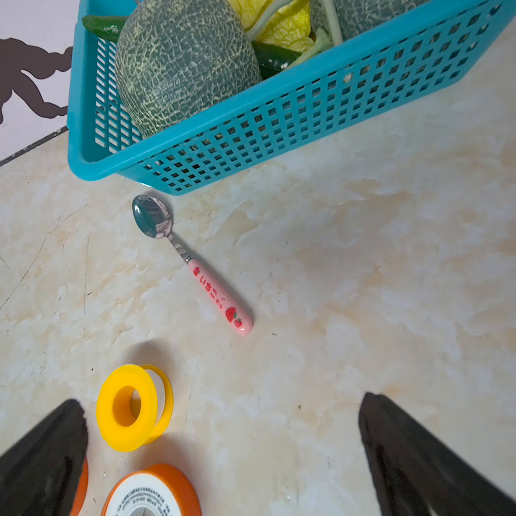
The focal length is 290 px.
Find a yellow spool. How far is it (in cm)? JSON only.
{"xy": [129, 431], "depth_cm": 22.4}
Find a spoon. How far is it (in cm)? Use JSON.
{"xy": [152, 213], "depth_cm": 29.3}
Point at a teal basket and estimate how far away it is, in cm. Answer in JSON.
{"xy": [416, 54], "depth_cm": 19.0}
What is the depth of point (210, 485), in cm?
21.4
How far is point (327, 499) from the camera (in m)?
0.187
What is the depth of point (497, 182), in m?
0.209
